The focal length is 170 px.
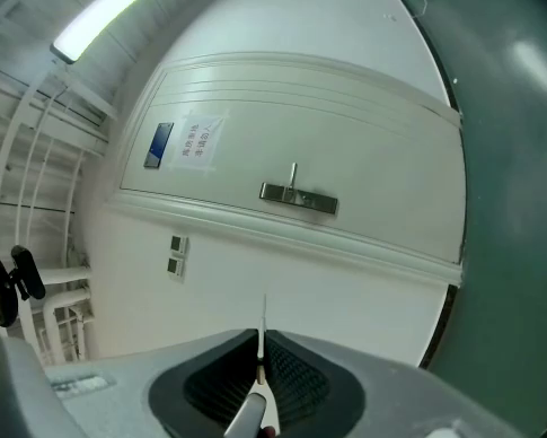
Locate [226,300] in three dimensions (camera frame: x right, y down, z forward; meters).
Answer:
(-0.207, 0.356, 0.675)

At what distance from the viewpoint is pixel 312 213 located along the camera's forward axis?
0.718m

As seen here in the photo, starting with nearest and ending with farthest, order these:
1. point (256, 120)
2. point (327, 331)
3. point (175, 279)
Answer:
point (327, 331) → point (175, 279) → point (256, 120)

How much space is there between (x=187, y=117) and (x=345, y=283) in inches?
44.66

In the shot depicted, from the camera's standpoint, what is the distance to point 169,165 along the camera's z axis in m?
0.782

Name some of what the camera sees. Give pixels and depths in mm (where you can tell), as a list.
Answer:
- key (261, 340)
- lever handle (299, 196): 719 mm

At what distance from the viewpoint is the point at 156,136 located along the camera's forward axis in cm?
81.2

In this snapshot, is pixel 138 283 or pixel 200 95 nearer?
pixel 138 283

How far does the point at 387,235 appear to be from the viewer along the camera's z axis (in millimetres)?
689

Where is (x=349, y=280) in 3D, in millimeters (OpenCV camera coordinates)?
(324, 253, 665)

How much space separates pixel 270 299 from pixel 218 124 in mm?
867

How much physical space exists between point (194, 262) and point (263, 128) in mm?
701

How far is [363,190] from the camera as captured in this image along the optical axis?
2.360 feet

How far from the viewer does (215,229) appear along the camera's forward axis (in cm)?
71.6

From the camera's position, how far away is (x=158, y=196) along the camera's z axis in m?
0.760

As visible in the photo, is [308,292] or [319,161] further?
[319,161]

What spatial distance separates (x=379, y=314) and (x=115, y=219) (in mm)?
1459

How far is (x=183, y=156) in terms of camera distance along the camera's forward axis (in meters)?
0.783
